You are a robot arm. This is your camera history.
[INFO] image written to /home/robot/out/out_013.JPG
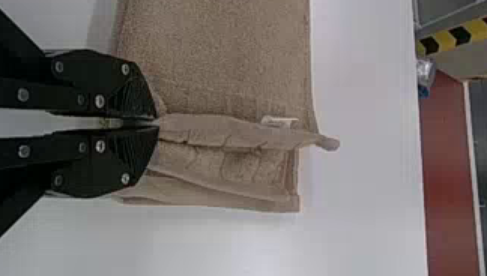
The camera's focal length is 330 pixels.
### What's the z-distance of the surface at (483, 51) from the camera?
1.99 m from the camera.

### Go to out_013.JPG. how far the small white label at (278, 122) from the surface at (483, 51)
Straight line: 2.36 m.

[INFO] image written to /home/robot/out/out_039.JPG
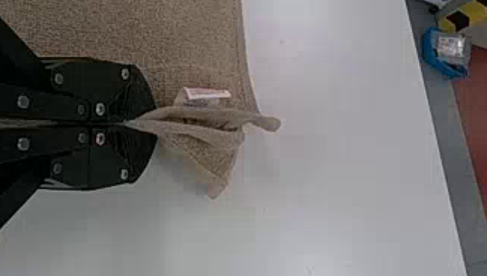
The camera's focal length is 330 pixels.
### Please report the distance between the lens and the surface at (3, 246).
About 0.18 m.

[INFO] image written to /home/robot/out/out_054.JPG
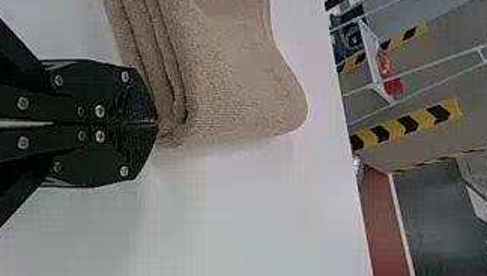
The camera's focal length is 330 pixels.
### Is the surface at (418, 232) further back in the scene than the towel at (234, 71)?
yes

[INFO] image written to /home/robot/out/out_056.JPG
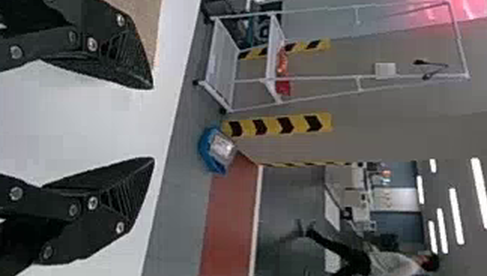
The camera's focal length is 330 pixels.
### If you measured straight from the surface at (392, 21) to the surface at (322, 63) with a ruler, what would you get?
Estimated: 0.58 m.

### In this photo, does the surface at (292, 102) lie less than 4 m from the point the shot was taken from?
yes

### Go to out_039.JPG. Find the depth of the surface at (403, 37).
Depth: 0.37 m.

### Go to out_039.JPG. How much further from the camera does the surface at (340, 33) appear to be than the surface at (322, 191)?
0.05 m, approximately.

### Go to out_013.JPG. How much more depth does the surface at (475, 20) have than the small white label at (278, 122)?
Around 1.50 m deeper.

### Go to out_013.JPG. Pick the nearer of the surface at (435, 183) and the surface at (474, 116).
The surface at (435, 183) is closer to the camera.

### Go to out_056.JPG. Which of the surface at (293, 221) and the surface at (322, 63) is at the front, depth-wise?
That would be the surface at (322, 63).

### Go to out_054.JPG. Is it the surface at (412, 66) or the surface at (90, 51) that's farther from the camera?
That would be the surface at (412, 66).

